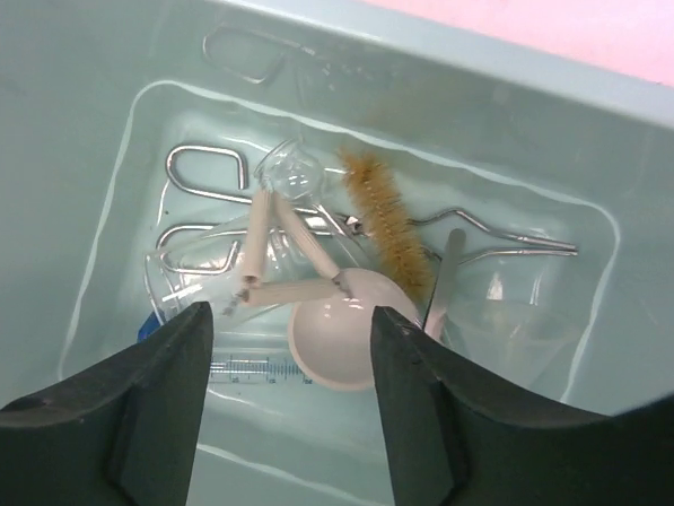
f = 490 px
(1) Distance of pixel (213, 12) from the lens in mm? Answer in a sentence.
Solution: From where the picture was taken, pixel (213, 12) is about 156 mm away.
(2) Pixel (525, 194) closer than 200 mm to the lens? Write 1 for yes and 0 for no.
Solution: 0
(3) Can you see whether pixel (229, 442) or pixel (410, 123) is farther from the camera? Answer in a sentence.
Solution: Measured from the camera, the farther of pixel (229, 442) and pixel (410, 123) is pixel (229, 442).
